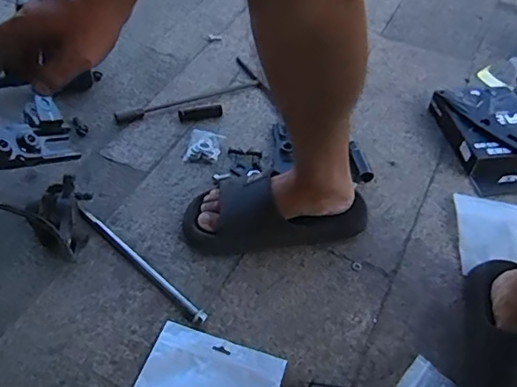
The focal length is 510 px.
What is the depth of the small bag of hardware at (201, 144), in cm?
84.8
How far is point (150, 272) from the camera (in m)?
0.694
